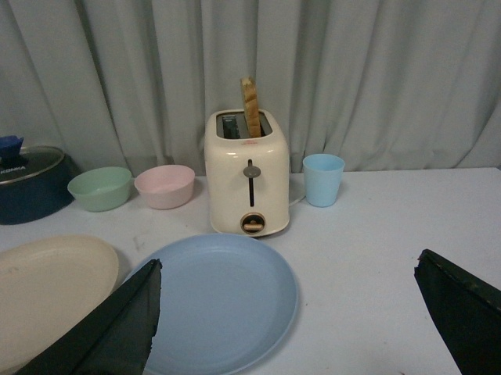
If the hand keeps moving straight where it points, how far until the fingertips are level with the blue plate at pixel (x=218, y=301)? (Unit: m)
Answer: Roughly 0.201 m ahead of the tips.
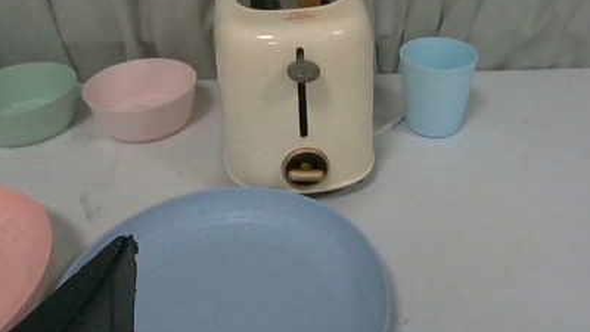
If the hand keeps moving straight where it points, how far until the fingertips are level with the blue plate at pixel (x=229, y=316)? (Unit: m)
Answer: Roughly 0.201 m ahead of the tips.
